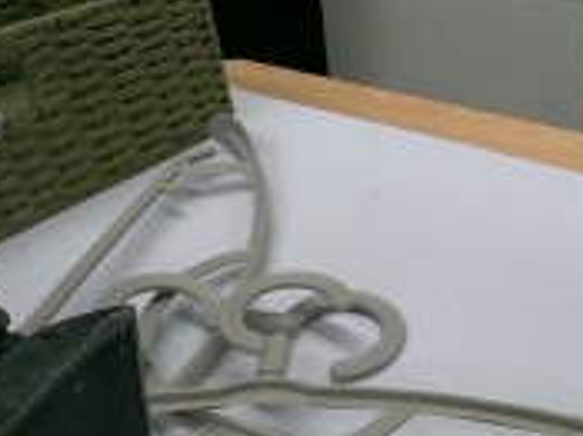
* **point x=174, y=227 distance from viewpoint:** 47.8cm
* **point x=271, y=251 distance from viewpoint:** 43.6cm
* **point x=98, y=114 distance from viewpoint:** 52.5cm
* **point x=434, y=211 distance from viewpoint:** 44.4cm
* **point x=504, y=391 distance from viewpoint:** 30.5cm
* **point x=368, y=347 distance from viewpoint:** 34.7cm
